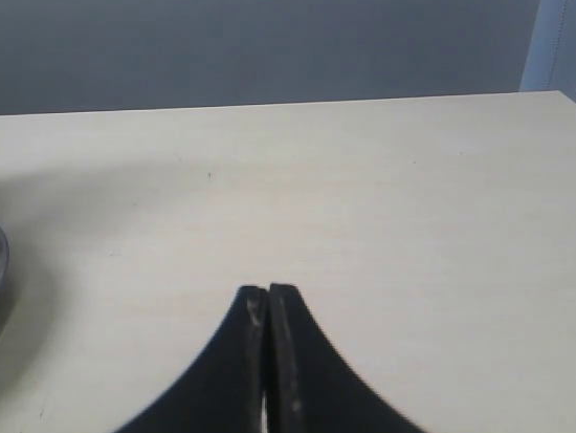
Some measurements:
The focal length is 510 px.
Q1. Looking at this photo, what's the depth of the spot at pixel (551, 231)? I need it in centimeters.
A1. The camera is 42.0 centimeters from the spot at pixel (551, 231).

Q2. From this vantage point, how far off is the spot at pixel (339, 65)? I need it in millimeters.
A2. 921 millimeters or so.

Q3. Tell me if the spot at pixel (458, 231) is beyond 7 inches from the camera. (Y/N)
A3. Y.

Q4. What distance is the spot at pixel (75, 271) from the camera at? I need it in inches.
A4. Looks like 15.5 inches.

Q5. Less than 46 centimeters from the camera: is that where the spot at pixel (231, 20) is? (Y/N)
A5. N.

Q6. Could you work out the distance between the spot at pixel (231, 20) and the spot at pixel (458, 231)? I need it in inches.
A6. It comes to 24.0 inches.

